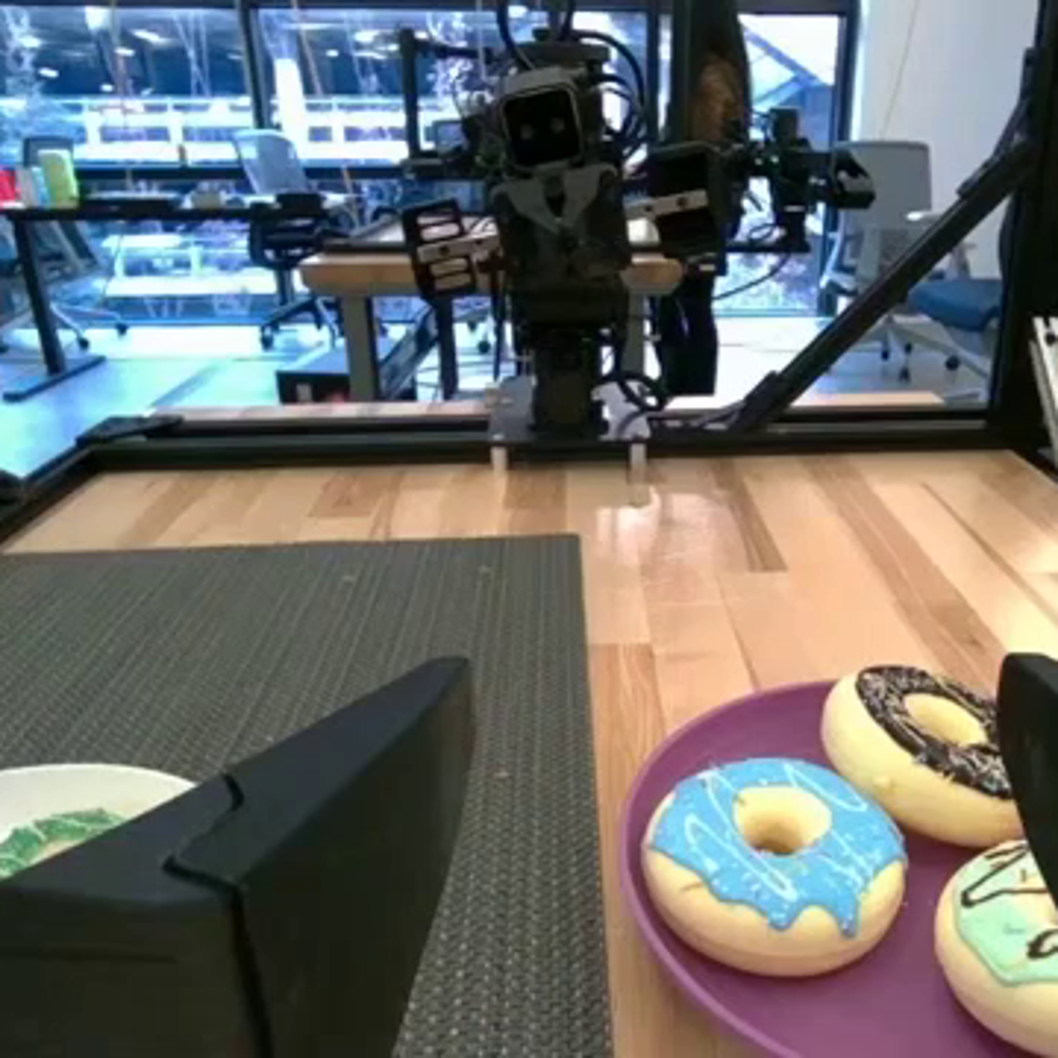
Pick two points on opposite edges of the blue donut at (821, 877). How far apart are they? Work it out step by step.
True size ≈ 6.3 cm
Edges: (694, 777), (859, 894)
Size in pixels = sqrt((859 - 694)^2 + (894 - 777)^2) = 202 px
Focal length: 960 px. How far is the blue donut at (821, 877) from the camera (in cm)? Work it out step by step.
Distance from the camera = focal length * true size / size in pixels = 960 * 6.3 / 202 = 29.9 cm
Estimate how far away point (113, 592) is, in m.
0.527
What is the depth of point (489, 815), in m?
0.357
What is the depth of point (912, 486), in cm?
69.2
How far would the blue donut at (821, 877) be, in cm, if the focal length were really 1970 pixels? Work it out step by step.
Distance from the camera = focal length * true size / size in pixels = 1970 * 6.3 / 202 = 61.4 cm
